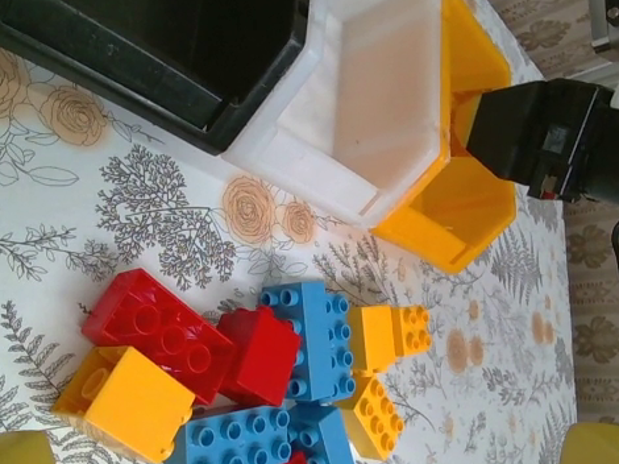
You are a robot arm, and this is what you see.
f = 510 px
[request] Depth estimate for the spot at (534, 261), please. In millimetres, please.
[reply] 647 millimeters
[request] Looking at this photo, what's the depth of the spot at (476, 189)? In millimetres, please.
[reply] 418 millimeters
[request] closer to camera: the spot at (399, 359) or the spot at (195, 409)?
[reply] The spot at (195, 409)
[request] Distance of the spot at (387, 384) from the lens? In millimetres, please.
[reply] 373 millimeters
[request] Less than 220 millimeters from the camera: is that where the spot at (316, 264) is? True or false?
[reply] False
[request] Give me the direct distance from the spot at (87, 211) to the spot at (195, 409). In millimetres, please.
[reply] 107 millimeters
[request] Could you estimate how far the spot at (87, 211) is from the camera? In millimetres, please.
[reply] 225 millimeters
